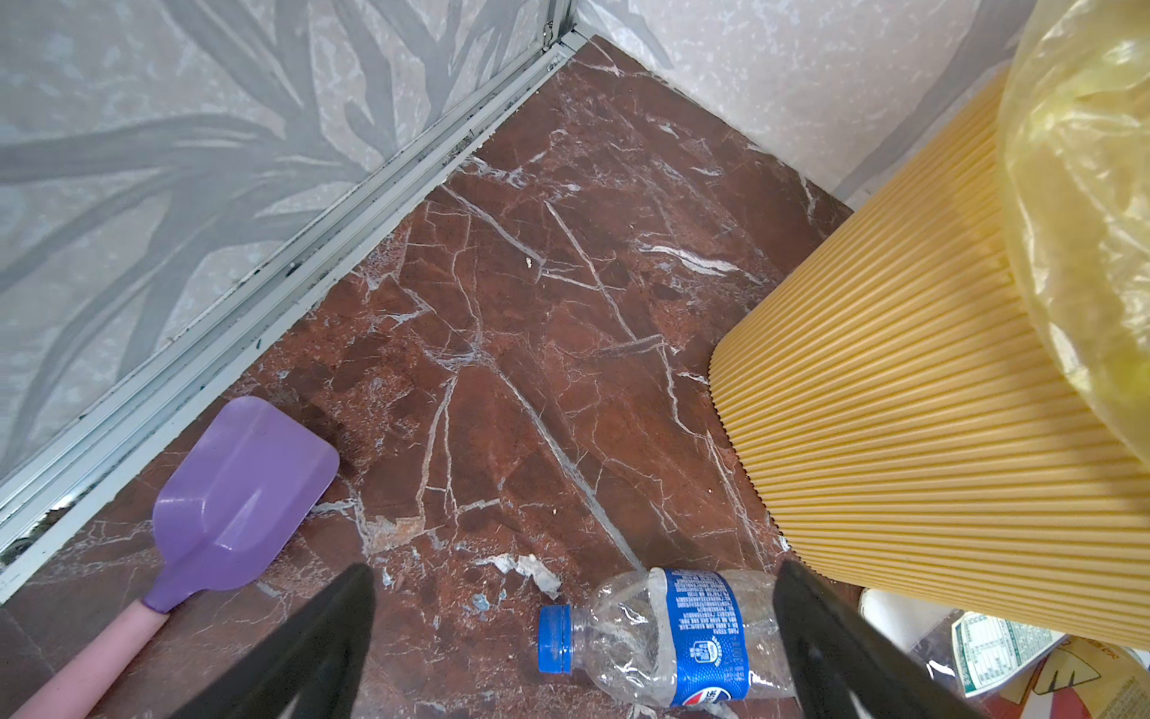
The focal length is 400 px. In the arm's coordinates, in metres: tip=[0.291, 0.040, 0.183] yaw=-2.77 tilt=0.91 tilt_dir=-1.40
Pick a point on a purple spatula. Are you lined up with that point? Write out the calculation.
Purple spatula: pixel (237, 492)
Spot straight below the gripper: (500, 566)
Offset right in the picture ≈ -0.147 m
Offset up in the picture ≈ 0.037 m
Picture right, in the arm's axes = (cos(yaw), sin(yaw)) = (cos(-2.77), sin(-2.77)) = (-0.932, -0.363)
Picture up, in the arm's axes = (-sin(yaw), cos(yaw)) = (0.363, -0.932)
Move = offset right × picture right + offset up × picture up = -0.147 × (-0.932, -0.363) + 0.037 × (0.363, -0.932) = (0.150, 0.019) m
New position = tip + move = (0.291, 0.040) + (0.150, 0.019) = (0.441, 0.059) m
Length of the move = √(0.150² + 0.019²) = 0.151 m
Lined up (within 0.02 m)? 0.151 ≥ 0.02, so no
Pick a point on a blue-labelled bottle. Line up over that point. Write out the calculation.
Blue-labelled bottle: pixel (678, 636)
Spot straight below the gripper: (500, 566)
Offset right in the picture ≈ 0.095 m
Offset up in the picture ≈ -0.033 m
Picture right, in the arm's axes = (cos(yaw), sin(yaw)) = (cos(-2.77), sin(-2.77)) = (-0.932, -0.363)
Picture up, in the arm's axes = (-sin(yaw), cos(yaw)) = (0.363, -0.932)
Move = offset right × picture right + offset up × picture up = 0.095 × (-0.932, -0.363) + (-0.033) × (0.363, -0.932) = (-0.101, -0.004) m
New position = tip + move = (0.291, 0.040) + (-0.101, -0.004) = (0.190, 0.036) m
Length of the move = √((-0.101)² + (-0.004)²) = 0.101 m
Already lined up (within 0.02 m)? 0.101 ≥ 0.02, so no
